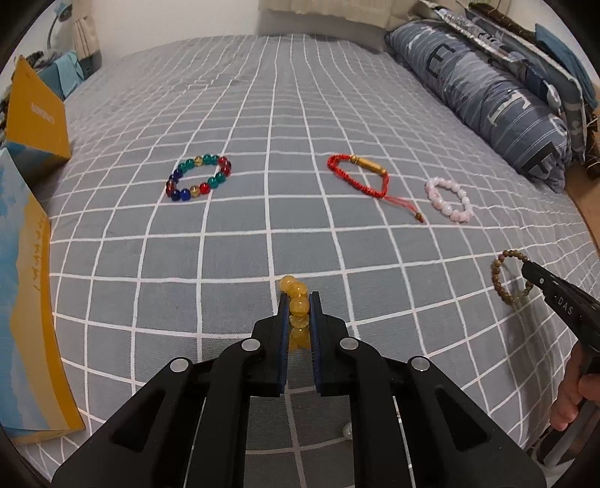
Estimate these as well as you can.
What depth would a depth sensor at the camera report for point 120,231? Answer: 15.6 cm
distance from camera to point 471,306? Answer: 15.7 cm
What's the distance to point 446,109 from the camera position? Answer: 53.5 cm
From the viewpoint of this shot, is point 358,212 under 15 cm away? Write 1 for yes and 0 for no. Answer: 0
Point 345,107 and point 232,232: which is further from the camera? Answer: Point 345,107
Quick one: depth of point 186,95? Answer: 35.5 cm
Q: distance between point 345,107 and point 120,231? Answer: 39.5 cm
